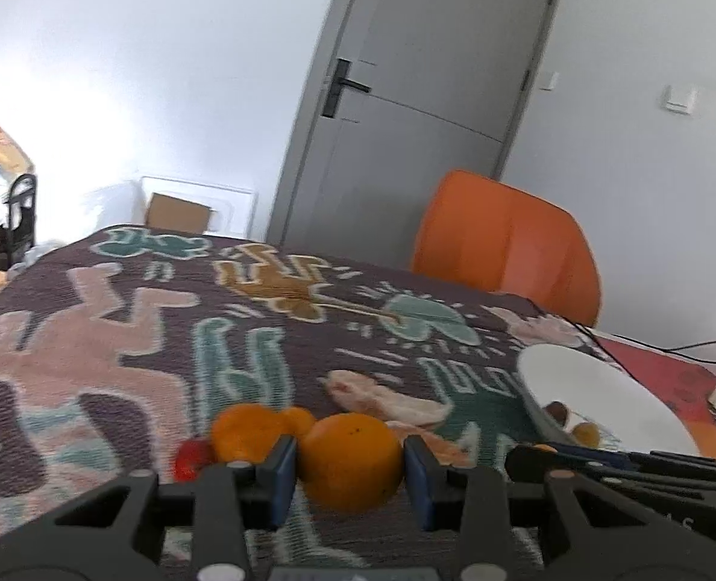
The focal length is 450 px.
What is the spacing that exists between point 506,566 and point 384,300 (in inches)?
16.76

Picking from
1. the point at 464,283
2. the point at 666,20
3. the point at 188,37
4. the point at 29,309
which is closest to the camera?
the point at 29,309

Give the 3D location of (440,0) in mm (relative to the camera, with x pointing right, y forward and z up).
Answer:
(324, 1485, 1158)

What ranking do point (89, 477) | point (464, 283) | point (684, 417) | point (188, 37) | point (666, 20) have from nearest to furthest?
1. point (89, 477)
2. point (684, 417)
3. point (464, 283)
4. point (666, 20)
5. point (188, 37)

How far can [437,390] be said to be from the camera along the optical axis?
1.156 ft

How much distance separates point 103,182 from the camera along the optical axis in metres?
1.515

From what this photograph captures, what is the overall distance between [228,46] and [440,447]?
163.0 cm

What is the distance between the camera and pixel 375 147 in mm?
1694

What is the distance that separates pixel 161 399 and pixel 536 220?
0.884 m

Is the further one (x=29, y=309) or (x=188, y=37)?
(x=188, y=37)

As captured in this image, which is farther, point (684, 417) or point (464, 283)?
point (464, 283)

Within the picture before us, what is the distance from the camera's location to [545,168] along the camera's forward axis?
1.546 meters

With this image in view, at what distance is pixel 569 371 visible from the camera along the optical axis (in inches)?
16.19

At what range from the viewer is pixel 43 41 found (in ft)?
4.025

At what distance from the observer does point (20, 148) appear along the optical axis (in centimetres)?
136.0

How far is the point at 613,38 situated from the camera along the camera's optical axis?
1206 millimetres

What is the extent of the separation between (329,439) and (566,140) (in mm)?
1629

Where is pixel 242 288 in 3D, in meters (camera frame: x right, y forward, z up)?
(-0.110, 0.418, 0.003)

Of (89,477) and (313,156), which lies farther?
(313,156)

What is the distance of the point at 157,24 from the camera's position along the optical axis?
133.2 cm

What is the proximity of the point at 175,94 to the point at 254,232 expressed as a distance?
0.639 metres

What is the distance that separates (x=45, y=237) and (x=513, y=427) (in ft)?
6.206

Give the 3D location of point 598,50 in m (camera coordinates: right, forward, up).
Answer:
(0.859, 1.285, 0.897)
